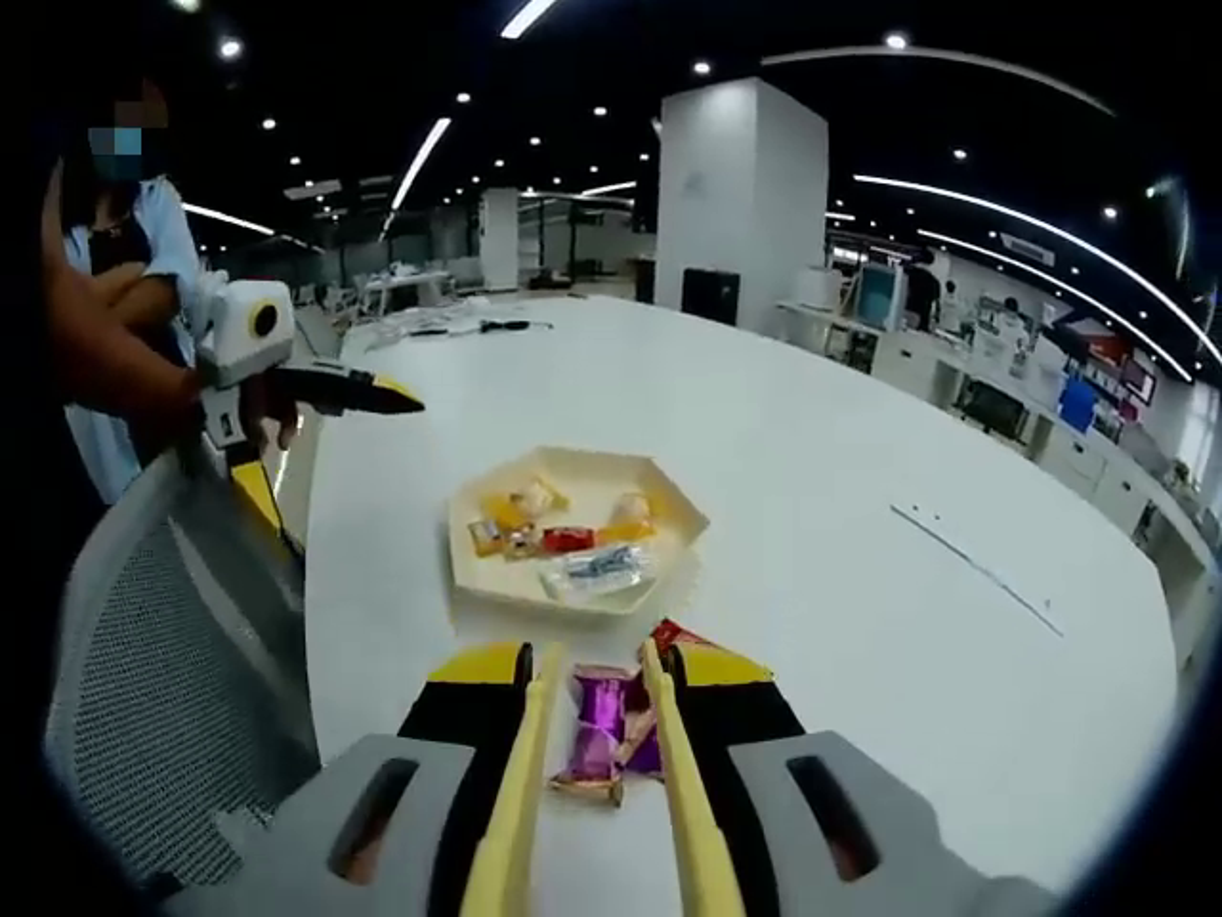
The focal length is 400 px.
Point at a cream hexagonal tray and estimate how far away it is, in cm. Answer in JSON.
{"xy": [592, 478], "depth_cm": 40.9}
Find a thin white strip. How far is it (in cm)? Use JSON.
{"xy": [871, 180], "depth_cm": 308.7}
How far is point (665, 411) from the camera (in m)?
0.594
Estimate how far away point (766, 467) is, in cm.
46.0
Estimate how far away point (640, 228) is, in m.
3.236
